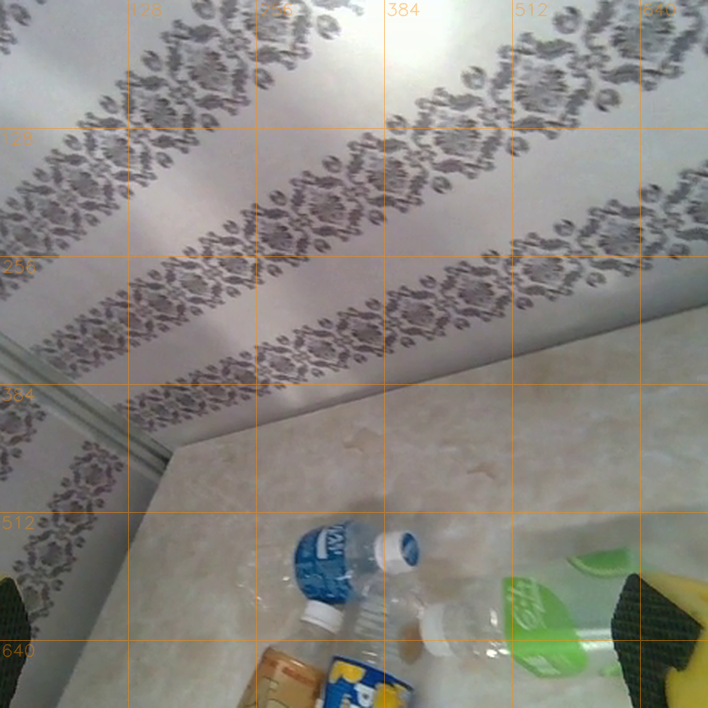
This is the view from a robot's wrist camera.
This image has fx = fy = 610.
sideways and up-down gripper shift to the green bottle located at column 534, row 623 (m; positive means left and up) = (-0.12, -0.19)
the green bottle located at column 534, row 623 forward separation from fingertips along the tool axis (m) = 0.17
